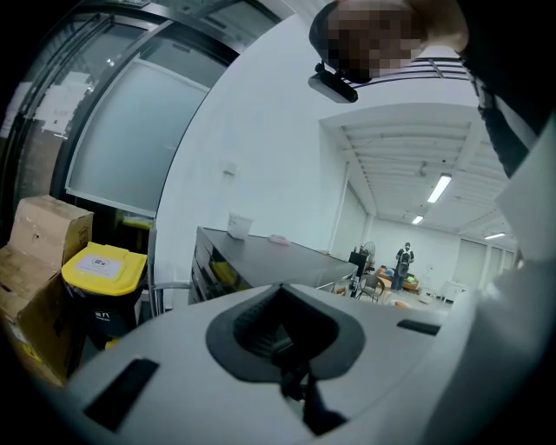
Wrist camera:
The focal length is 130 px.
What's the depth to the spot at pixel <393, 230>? About 435.6 cm
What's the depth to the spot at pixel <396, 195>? About 281.5 cm
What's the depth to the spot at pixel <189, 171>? About 64.9 cm
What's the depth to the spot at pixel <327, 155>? About 160.2 cm
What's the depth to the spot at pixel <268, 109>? About 88.7 cm
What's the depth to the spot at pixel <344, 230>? About 296.1 cm
